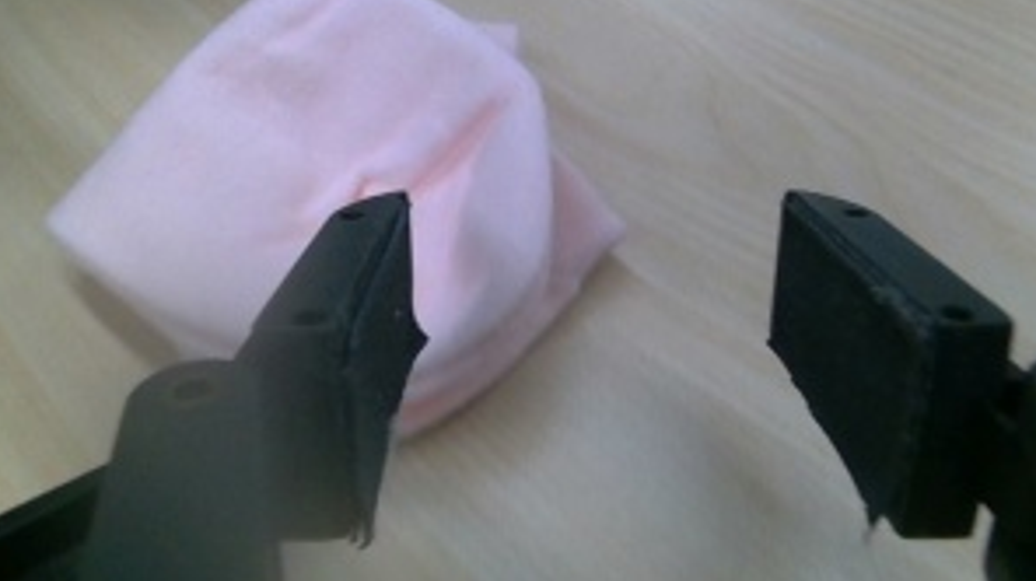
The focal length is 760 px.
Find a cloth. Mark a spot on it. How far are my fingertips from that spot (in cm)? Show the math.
Where the fingertips would meet: pixel (587, 246), depth ≈ 11.2 cm
Cloth: pixel (344, 99), depth ≈ 15.3 cm
Ahead = object depth − fingertip depth = 15.3 − 11.2 = 4.1 cm
Right of the fingertips ≈ -4.5 cm
Down from the fingertips ≈ -2.7 cm
Distance = √(ahead² + right² + down²) = √(4.1² + (-4.5)² + (-2.7)²) = 6.7 cm
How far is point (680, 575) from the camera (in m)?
0.116
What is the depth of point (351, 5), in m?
0.157
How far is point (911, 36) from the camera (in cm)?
18.2
